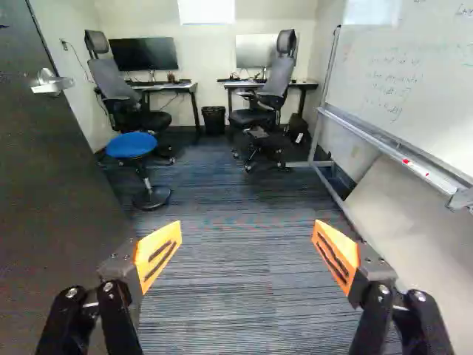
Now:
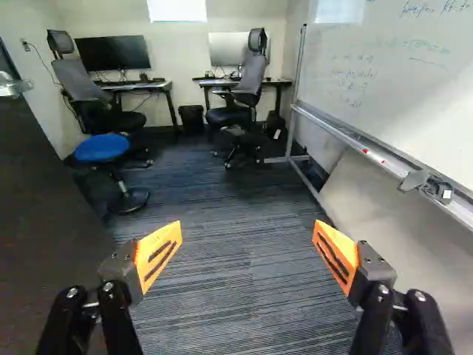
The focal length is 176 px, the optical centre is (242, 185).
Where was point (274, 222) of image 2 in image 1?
[295, 229]
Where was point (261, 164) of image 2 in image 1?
[282, 168]
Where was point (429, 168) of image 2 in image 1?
out of view
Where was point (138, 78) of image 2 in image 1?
[166, 79]
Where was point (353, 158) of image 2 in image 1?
[386, 168]
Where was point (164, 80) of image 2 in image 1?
[190, 82]
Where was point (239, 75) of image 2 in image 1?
[263, 77]
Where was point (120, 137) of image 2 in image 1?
[147, 136]
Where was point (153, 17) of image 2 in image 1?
[183, 19]
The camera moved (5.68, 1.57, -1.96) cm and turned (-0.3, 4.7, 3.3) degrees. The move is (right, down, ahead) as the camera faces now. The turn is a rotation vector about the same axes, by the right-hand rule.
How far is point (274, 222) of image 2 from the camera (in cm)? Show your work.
In image 1: (295, 229)
Lens distortion: small
With the camera's turn undone = (295, 229) rotated by (0.3, -4.7, -3.3) degrees = (282, 224)
Parallax in x = 282 - 274 = 8 px, too small to triangulate
Depth by eye: about 137.8 cm
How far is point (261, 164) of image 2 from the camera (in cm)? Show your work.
In image 1: (282, 168)
Lens distortion: small
With the camera's turn undone = (282, 168) rotated by (0.3, -4.7, -3.3) degrees = (266, 165)
Parallax in x = 266 - 261 = 5 px, too small to triangulate
Depth by eye: about 204.0 cm
